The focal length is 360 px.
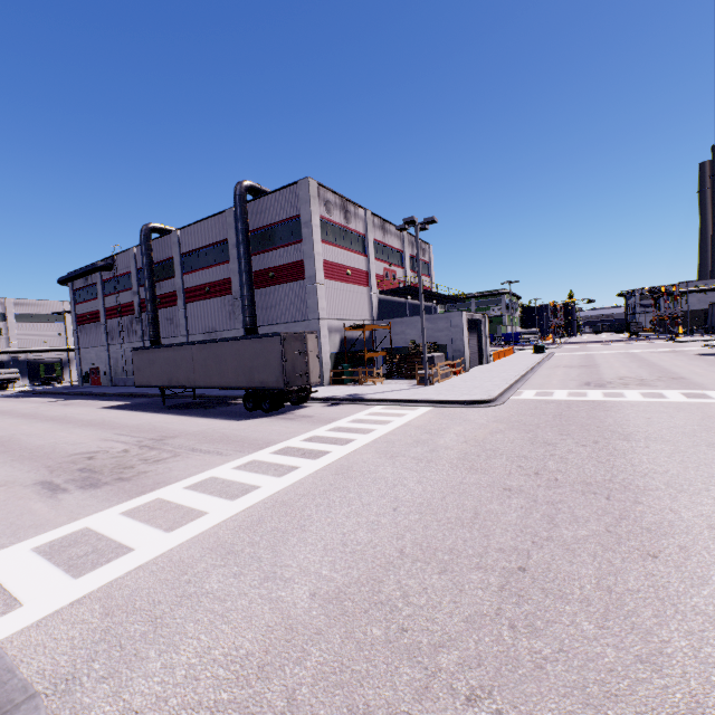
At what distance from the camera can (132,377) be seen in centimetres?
4050

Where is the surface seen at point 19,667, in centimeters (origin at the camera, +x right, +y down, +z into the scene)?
(-357, 328, 378)

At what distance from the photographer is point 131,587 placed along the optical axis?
196 inches

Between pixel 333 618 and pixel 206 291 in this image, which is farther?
pixel 206 291

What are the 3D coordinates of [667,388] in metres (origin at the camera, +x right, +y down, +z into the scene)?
(14.69, 1.46, 16.94)

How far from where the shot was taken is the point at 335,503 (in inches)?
282

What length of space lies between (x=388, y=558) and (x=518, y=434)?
746 centimetres

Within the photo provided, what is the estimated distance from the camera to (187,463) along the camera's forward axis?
1059cm

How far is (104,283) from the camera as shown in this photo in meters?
42.6

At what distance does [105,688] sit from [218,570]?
5.95 feet

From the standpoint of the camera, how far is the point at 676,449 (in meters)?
8.77

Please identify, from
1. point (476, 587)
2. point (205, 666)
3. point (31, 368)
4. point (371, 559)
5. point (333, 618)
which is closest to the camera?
point (205, 666)

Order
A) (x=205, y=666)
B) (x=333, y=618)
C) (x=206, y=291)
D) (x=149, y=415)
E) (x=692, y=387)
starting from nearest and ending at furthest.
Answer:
(x=205, y=666) → (x=333, y=618) → (x=692, y=387) → (x=149, y=415) → (x=206, y=291)

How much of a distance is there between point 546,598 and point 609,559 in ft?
4.39

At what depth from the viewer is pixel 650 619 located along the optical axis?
3.80 m

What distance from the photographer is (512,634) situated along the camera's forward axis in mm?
3748

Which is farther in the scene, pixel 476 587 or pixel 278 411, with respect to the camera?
pixel 278 411

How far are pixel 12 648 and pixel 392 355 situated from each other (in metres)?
27.9

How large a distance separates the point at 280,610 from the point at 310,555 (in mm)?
1114

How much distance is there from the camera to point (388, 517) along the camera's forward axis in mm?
6414

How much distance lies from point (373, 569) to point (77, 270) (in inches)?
2062

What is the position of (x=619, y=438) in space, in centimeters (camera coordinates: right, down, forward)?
(729, 226, 995)

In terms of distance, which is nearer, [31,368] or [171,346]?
[171,346]
